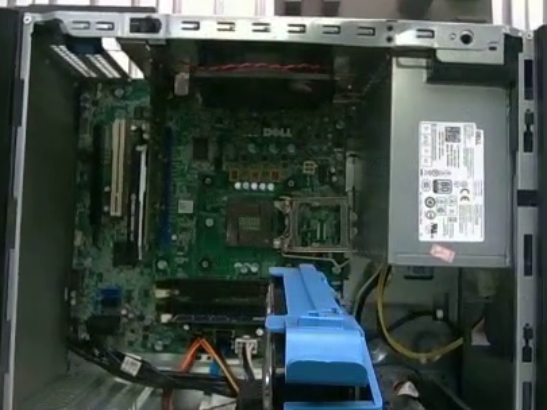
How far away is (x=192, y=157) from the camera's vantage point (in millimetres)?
487

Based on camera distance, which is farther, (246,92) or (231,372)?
(231,372)

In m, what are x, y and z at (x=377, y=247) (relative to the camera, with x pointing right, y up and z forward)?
(0.073, -0.030, 0.377)

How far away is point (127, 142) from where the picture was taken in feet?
1.569

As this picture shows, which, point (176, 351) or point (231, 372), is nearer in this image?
point (231, 372)

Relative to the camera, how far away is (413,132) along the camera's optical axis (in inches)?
13.65

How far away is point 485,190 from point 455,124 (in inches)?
1.85

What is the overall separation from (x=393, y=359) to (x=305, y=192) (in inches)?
6.75

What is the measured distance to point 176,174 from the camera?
487 mm

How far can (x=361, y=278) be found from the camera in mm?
492

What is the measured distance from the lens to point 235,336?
1.536ft

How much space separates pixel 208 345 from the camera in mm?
445

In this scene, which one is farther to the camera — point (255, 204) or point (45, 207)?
point (255, 204)

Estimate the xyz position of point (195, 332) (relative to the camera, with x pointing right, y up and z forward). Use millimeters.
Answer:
(-69, -112, 472)

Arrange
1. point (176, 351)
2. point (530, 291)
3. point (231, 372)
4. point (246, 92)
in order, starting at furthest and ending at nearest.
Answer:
point (176, 351) → point (231, 372) → point (246, 92) → point (530, 291)

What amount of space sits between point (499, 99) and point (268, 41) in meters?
0.155

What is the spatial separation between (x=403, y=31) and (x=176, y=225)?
25.9 centimetres

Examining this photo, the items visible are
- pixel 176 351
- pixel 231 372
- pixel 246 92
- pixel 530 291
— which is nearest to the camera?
pixel 530 291

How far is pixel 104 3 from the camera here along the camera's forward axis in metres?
0.510

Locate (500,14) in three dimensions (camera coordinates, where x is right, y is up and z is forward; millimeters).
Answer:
(221, 186, 513)

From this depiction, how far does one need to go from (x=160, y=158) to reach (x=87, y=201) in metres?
0.088

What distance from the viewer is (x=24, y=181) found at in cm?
34.0

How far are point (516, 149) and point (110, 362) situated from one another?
33.3 centimetres
